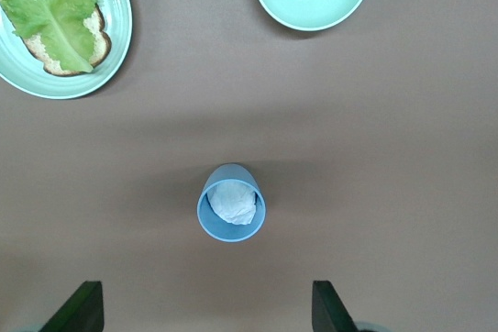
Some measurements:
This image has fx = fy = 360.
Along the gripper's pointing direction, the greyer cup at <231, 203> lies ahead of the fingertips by two hundred ninety-three millimetres.
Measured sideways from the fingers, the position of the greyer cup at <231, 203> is ten millimetres right.
